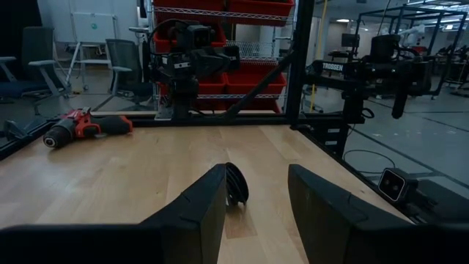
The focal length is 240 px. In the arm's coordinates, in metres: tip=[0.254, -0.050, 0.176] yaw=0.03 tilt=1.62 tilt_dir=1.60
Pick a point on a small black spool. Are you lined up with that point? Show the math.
Small black spool: at (237, 184)
Where the gripper would land if lowered straight down: below the picture
Error right in the picture ≈ -0.002 m
Error up in the picture ≈ 0.229 m
Picture right, in the arm's axes = (cos(yaw), sin(yaw)) = (cos(0.03), sin(0.03)) = (1.000, 0.030)
Picture up, in the arm's axes = (-sin(yaw), cos(yaw)) = (-0.030, 1.000)
Move = error right * picture right + error up * picture up = -0.002 * (1.000, 0.030) + 0.229 * (-0.030, 1.000) = (-0.009, 0.229) m
Goal = tip + move = (0.254, -0.050) + (-0.009, 0.229) = (0.245, 0.179) m
Distance to move = sqrt((-0.009)^2 + 0.229^2) = 0.229 m
Lined up (within 0.02 m)? 0.229 >= 0.02, so no
